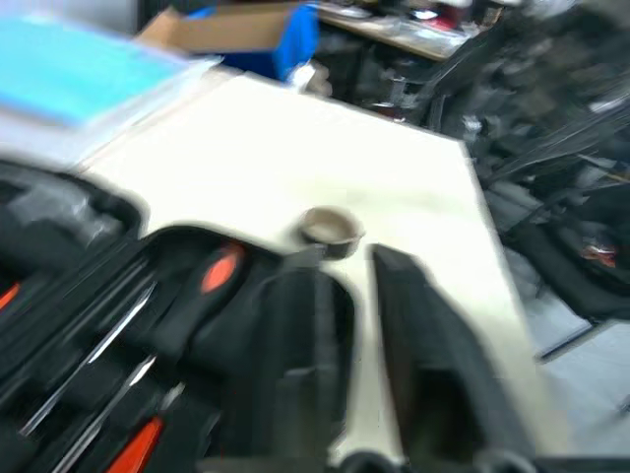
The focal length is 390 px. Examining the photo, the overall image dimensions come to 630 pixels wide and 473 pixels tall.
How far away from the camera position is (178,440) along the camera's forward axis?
0.502ft

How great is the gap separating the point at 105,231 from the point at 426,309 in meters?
0.22

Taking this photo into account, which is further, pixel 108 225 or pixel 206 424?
pixel 108 225

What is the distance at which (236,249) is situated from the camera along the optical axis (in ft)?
0.81

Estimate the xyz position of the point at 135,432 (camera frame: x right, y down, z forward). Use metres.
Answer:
(-0.071, 0.077, 0.152)

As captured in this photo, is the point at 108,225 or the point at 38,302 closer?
the point at 38,302

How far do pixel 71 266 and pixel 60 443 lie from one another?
0.298 feet

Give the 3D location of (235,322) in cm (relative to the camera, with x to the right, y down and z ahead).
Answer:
(-4.2, 4.5, 20.7)

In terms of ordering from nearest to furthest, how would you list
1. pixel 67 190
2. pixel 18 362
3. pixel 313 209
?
pixel 18 362
pixel 67 190
pixel 313 209

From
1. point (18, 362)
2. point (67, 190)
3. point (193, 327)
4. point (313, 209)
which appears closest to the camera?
point (18, 362)

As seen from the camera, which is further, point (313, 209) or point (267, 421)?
point (313, 209)

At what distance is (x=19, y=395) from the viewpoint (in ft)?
0.49

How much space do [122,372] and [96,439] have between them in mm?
28

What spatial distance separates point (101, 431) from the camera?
15.0 centimetres

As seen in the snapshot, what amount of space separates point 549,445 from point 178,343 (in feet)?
0.71

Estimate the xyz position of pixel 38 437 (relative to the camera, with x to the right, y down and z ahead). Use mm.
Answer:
(-103, 74, 143)

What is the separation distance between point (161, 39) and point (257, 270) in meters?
0.85

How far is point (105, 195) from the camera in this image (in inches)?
9.88

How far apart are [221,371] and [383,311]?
129 millimetres

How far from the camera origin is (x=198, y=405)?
170 millimetres

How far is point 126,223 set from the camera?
24.2 cm

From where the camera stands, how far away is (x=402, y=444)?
0.240 ft

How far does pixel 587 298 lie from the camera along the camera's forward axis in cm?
93.5
